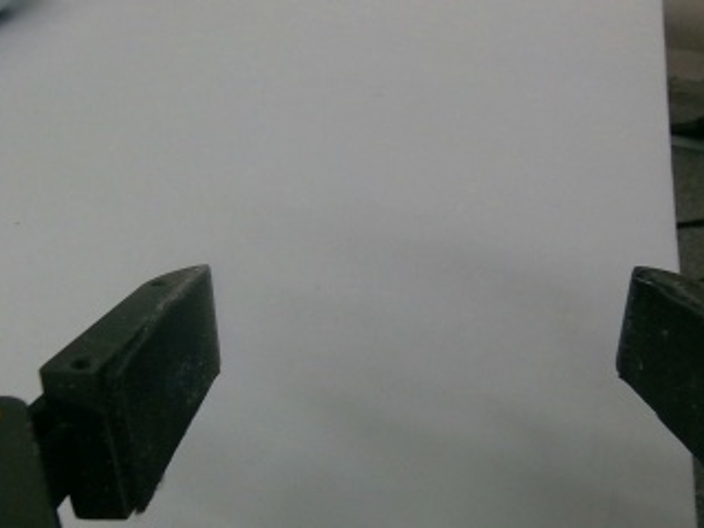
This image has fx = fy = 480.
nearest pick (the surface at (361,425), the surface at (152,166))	the surface at (361,425)
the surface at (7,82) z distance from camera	25.2 centimeters
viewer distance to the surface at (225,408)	13.0 centimeters
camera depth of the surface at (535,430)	11.8 centimeters
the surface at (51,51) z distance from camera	26.9 centimeters
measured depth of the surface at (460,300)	14.3 centimeters
